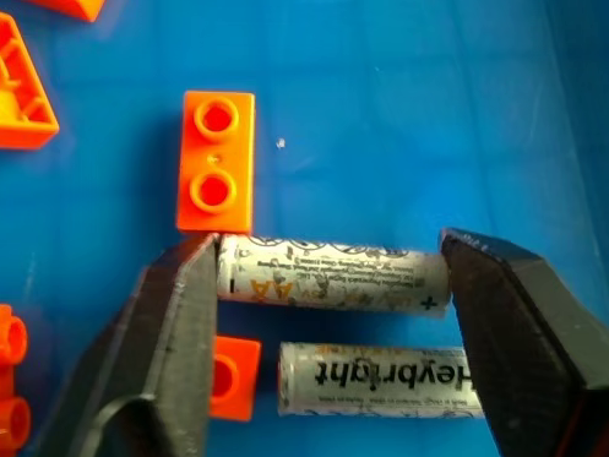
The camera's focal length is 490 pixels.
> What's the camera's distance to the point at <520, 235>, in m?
It's roughly 0.114 m from the lens.
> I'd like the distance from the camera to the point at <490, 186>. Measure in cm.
It's 11.6 cm away.
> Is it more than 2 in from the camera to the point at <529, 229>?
yes
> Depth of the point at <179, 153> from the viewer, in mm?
Maybe 109 mm.
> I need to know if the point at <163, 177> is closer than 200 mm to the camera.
yes
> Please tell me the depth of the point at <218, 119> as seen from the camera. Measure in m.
I'd say 0.102 m.
